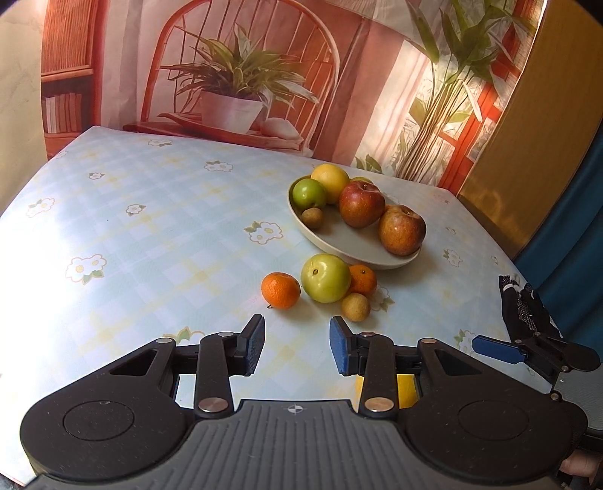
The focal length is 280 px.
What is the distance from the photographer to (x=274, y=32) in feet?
1.431

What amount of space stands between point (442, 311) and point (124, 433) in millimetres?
351

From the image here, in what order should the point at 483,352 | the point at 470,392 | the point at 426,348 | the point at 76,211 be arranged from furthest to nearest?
the point at 76,211 > the point at 483,352 > the point at 426,348 > the point at 470,392

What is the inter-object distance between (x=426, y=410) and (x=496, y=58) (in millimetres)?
861

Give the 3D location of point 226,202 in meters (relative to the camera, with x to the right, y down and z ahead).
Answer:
(-0.090, -0.067, 0.354)

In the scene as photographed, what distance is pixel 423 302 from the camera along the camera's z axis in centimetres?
31.7

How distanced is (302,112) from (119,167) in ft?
1.330

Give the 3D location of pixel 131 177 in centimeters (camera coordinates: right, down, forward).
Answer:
(-23.1, -10.8, 33.9)

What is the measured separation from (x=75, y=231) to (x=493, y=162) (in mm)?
987

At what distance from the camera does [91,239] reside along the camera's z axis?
0.247 metres

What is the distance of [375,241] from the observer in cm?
37.4

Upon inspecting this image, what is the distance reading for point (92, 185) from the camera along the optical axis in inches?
12.09

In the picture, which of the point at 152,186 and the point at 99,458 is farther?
the point at 152,186

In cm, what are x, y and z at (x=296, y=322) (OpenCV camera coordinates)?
(0.1, 6.2, 25.1)

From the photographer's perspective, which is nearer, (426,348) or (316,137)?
(426,348)

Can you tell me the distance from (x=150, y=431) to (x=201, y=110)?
25.08 inches

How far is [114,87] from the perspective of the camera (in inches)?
17.67

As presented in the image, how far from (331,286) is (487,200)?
2.576 feet

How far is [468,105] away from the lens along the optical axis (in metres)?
0.579

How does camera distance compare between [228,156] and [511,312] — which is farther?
[228,156]

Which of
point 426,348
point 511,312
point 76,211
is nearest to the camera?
point 426,348

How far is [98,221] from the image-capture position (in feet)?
0.876

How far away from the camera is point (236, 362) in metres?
0.097
